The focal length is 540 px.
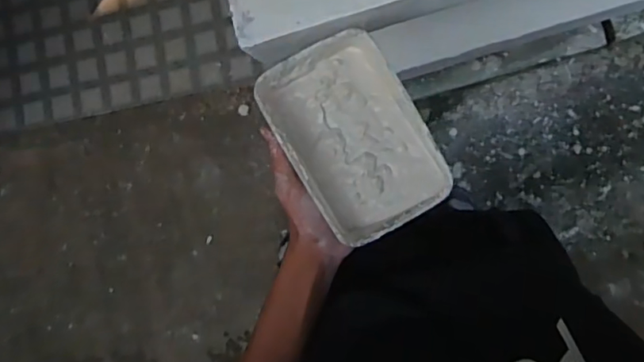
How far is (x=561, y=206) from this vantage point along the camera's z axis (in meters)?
1.476

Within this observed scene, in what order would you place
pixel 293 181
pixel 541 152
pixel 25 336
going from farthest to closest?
1. pixel 25 336
2. pixel 541 152
3. pixel 293 181

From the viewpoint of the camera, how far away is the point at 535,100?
1.460 metres

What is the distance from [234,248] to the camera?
65.15 inches

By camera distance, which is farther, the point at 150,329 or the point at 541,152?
the point at 150,329

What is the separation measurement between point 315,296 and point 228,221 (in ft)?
3.877

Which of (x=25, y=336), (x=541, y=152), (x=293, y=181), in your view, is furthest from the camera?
(x=25, y=336)

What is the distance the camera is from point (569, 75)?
1443mm

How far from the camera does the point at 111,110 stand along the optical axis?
1.707 metres

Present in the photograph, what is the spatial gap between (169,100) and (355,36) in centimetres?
133.7

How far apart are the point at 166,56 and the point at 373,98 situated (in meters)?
1.361

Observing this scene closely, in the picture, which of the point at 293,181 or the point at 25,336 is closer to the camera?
the point at 293,181

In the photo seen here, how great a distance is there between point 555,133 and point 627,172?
221 mm

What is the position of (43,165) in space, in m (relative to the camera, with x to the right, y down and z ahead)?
(-0.861, -0.054, 1.740)

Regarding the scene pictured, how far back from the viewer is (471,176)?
1500 millimetres

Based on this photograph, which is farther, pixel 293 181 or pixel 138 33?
pixel 138 33

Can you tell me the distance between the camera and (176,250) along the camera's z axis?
1.679 metres

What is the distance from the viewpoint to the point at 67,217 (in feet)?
5.559

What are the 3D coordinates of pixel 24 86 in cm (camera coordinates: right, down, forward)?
(-94.9, -30.9, 178.3)

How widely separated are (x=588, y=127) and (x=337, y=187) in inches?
47.96

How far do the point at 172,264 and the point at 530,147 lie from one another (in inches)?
43.46

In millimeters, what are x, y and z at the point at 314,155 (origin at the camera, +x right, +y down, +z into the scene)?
(-6, -24, 493)

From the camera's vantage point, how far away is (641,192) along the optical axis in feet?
4.686
